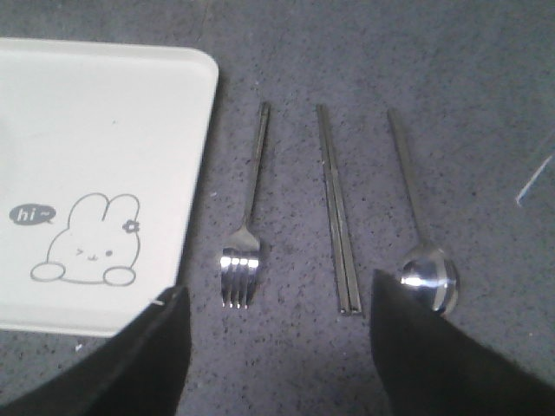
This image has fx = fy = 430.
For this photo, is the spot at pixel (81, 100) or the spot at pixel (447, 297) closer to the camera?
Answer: the spot at pixel (447, 297)
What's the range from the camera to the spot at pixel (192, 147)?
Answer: about 13.5 in
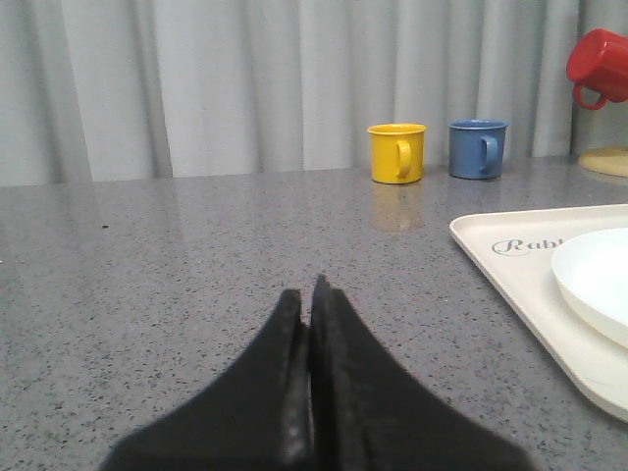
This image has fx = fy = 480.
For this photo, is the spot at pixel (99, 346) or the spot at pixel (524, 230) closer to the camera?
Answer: the spot at pixel (99, 346)
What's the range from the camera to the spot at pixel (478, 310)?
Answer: about 12.5 in
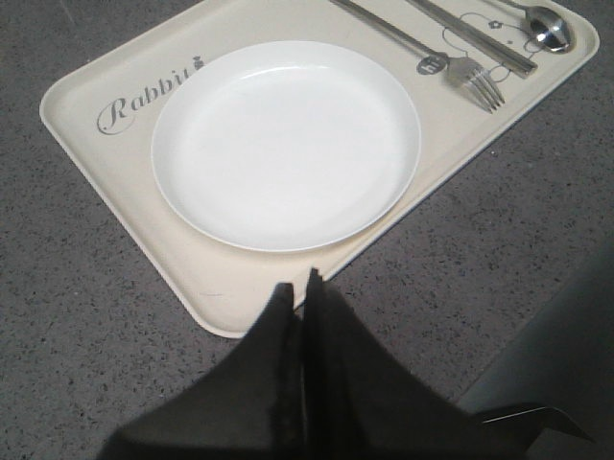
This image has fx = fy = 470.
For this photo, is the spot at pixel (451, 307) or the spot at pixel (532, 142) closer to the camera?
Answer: the spot at pixel (451, 307)
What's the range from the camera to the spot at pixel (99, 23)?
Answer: about 16.9 in
